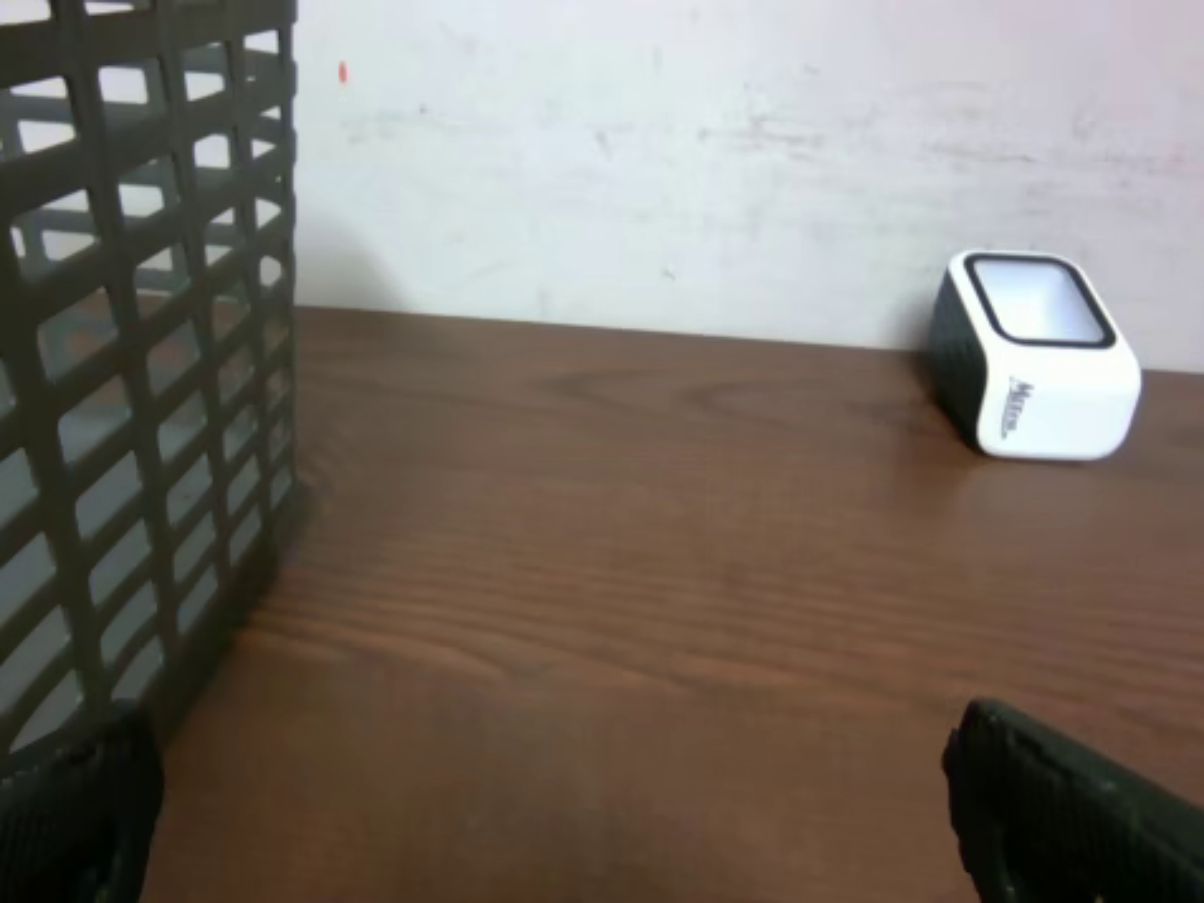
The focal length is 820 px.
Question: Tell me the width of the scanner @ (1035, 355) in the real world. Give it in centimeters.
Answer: 11.8 centimeters.

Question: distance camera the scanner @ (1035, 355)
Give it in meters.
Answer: 0.443 meters.

